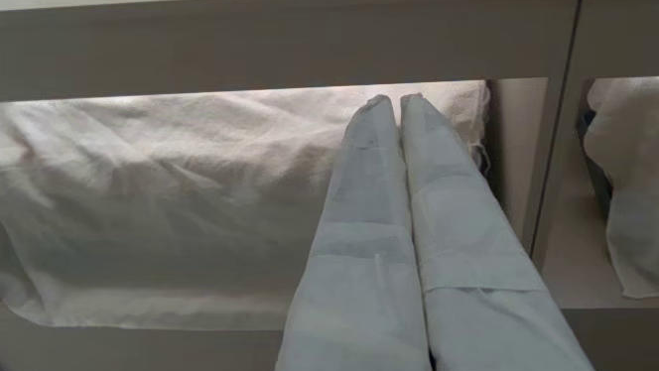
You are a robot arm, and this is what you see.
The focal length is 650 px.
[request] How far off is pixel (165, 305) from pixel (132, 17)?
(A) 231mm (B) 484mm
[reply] (B)
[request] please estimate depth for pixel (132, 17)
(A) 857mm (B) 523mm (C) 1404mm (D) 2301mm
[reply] (B)
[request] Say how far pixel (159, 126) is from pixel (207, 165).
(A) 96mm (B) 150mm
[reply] (A)
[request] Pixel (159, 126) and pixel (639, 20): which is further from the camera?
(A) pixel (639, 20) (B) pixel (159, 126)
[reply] (B)
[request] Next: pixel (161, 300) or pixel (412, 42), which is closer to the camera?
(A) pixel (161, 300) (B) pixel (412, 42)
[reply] (B)
